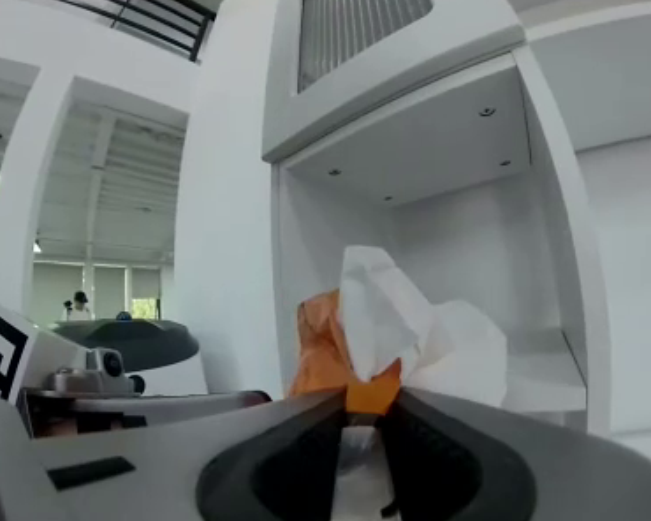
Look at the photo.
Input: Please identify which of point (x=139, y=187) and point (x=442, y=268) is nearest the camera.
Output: Point (x=442, y=268).
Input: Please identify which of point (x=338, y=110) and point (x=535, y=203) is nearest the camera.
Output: Point (x=338, y=110).
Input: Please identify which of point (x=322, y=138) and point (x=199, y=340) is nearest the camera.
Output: Point (x=322, y=138).
